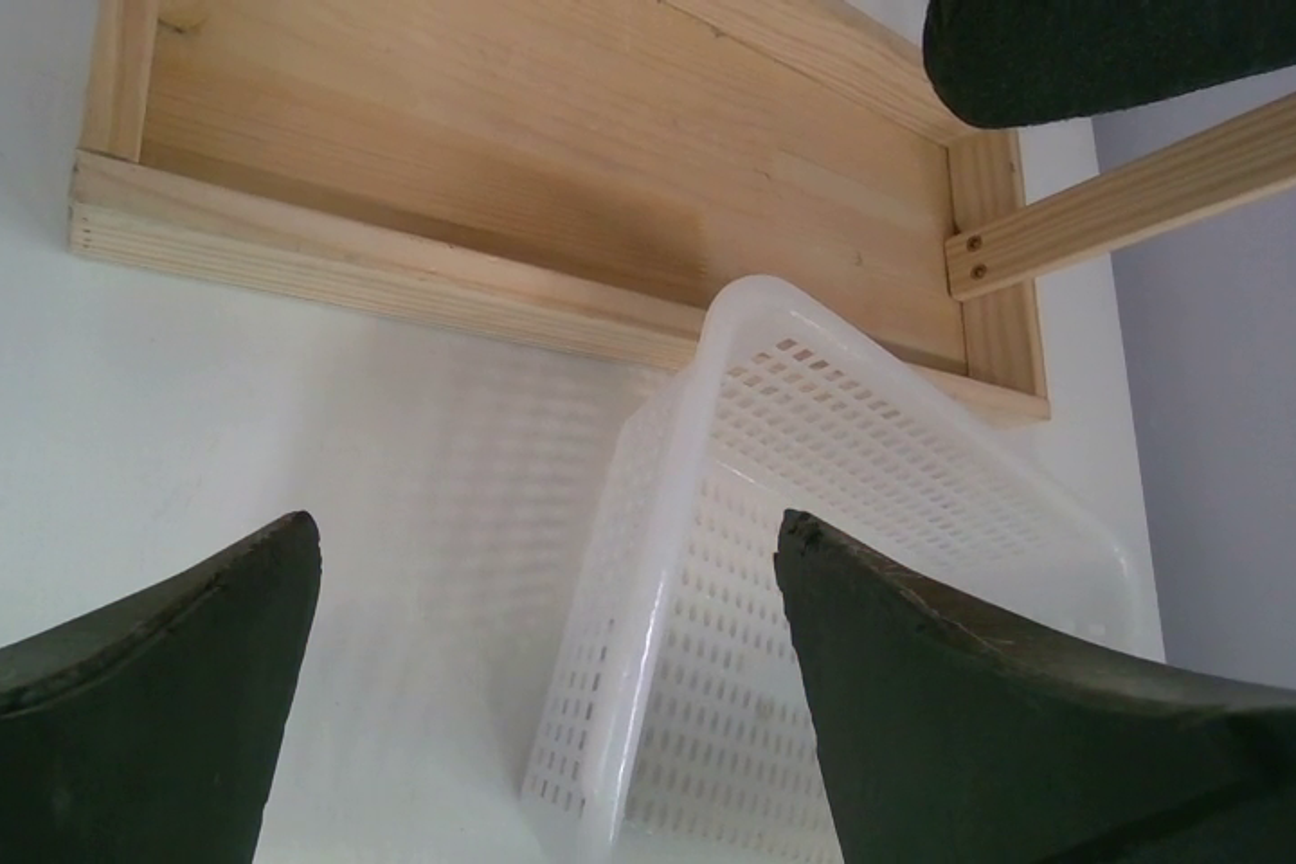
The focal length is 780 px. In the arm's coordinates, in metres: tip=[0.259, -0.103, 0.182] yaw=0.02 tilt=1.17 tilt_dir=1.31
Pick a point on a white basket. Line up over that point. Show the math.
White basket: pixel (796, 423)
Spot straight below the gripper: (304, 562)
Offset right in the image ≈ 0.217 m
Offset up in the image ≈ 0.068 m
Image right, in the arm's axes = (cos(yaw), sin(yaw)) = (cos(0.02), sin(0.02)) = (1.000, 0.020)
Image up, in the arm's axes = (-sin(yaw), cos(yaw)) = (-0.020, 1.000)
Move = offset right × image right + offset up × image up = 0.217 × (1.000, 0.020) + 0.068 × (-0.020, 1.000) = (0.216, 0.072) m
Target = tip + move = (0.259, -0.103) + (0.216, 0.072) = (0.475, -0.031) m
Distance to move = √(0.216² + 0.072²) = 0.228 m
Lined up before moving (within 0.02 m)? 0.228 ≥ 0.02, so no
